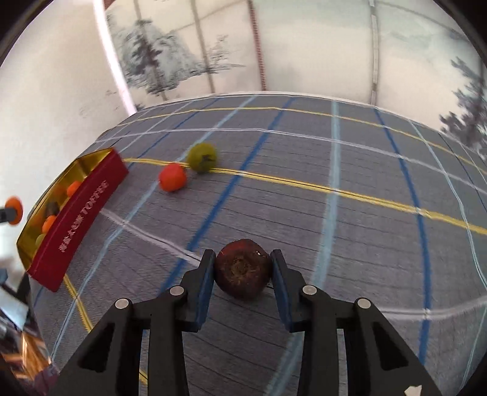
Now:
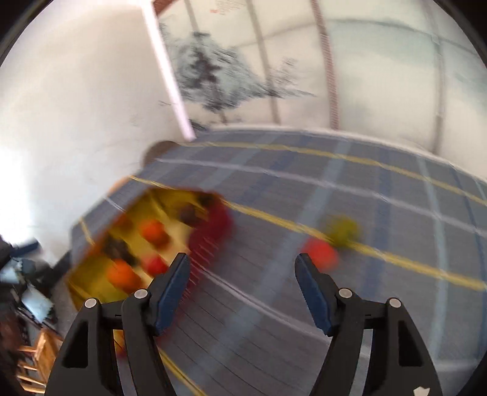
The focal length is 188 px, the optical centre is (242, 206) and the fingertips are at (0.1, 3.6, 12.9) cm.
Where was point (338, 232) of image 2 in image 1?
[195, 159]
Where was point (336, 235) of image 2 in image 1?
[193, 162]
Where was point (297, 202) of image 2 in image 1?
[182, 146]
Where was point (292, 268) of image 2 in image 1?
[155, 194]
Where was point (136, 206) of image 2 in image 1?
[67, 175]
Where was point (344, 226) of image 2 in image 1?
[198, 150]
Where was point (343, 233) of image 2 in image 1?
[199, 160]
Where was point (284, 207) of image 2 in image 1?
[167, 152]
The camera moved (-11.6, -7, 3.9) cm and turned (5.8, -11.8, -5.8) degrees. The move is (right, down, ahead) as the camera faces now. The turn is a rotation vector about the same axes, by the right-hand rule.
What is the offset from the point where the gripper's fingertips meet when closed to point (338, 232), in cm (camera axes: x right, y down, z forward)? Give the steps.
In image 1: (195, 159)
Lens distortion: too large to triangulate
Depth ≈ 18.5 cm
Right of the camera ≈ 10.6 cm
Down from the camera ≈ 2.8 cm
From the fingertips = (right, down, depth) - fingertips = (10.6, 2.8, 18.5) - (0.1, 3.6, 12.9) = (10.5, -0.8, 5.6) cm
If I closed now, would that point be between the fingertips? no
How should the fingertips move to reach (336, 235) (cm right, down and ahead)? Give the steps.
In image 1: (193, 162)
Lens distortion: too large to triangulate
Depth ≈ 18.6 cm
Right of the camera ≈ 10.3 cm
Down from the camera ≈ 3.1 cm
From the fingertips = (right, down, depth) - fingertips = (10.3, 3.1, 18.6) - (0.1, 3.6, 12.9) = (10.2, -0.5, 5.7) cm
If I closed now, would that point be between the fingertips? no
